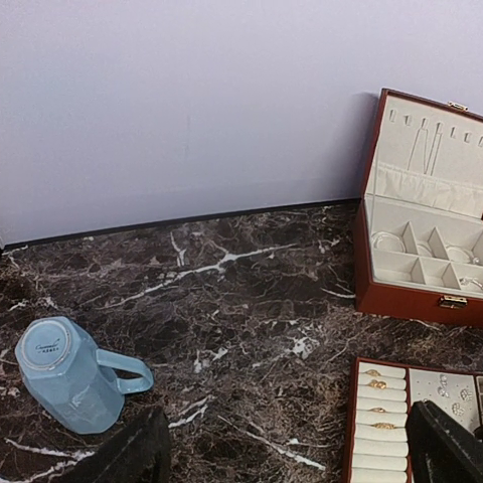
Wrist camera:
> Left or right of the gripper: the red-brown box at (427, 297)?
right
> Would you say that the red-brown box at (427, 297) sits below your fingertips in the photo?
no
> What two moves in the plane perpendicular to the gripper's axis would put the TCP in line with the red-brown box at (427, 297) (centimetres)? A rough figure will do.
right by 17 centimetres, down by 13 centimetres
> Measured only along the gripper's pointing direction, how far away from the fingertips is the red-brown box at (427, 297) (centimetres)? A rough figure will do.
27 centimetres
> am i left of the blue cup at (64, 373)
no
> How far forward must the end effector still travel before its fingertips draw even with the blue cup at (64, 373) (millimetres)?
90 millimetres
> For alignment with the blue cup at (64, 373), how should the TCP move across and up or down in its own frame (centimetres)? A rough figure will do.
left by 17 centimetres, down by 9 centimetres
